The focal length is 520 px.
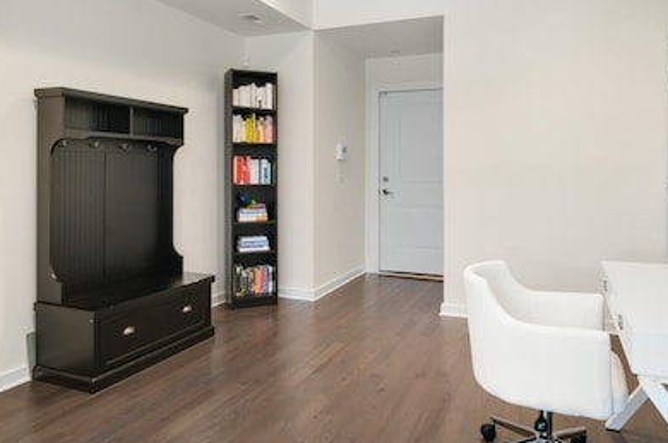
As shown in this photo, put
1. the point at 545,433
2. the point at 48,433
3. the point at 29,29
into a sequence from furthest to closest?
the point at 29,29, the point at 48,433, the point at 545,433

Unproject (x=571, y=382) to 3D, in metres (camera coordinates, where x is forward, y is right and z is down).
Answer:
(1.79, 0.80, 0.53)

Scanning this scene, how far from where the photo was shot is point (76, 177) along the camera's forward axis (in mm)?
3267

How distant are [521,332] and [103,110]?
292 cm

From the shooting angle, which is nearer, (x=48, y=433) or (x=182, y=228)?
(x=48, y=433)

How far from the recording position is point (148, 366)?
3.26 m

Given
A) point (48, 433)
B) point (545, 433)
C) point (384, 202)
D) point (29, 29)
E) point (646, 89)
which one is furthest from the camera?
point (384, 202)

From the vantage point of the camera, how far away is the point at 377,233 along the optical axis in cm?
605

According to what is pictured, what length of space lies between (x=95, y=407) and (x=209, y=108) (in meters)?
2.61

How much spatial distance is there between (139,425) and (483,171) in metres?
2.97

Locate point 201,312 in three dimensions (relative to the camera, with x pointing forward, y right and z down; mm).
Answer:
(3749, -926, 621)

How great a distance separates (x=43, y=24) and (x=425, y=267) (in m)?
4.33

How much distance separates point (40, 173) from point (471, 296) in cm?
253

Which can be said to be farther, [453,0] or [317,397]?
[453,0]

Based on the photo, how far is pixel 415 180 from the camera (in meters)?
5.86

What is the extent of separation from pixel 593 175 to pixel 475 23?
152cm

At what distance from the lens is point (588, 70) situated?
3.77m

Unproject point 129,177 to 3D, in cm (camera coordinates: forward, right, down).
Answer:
(366, -143, -32)

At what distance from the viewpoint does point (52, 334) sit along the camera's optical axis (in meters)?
3.08

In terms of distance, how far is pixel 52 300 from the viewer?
310 centimetres

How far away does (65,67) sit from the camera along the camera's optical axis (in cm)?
320

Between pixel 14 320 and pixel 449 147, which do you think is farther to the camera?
pixel 449 147

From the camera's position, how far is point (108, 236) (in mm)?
3517
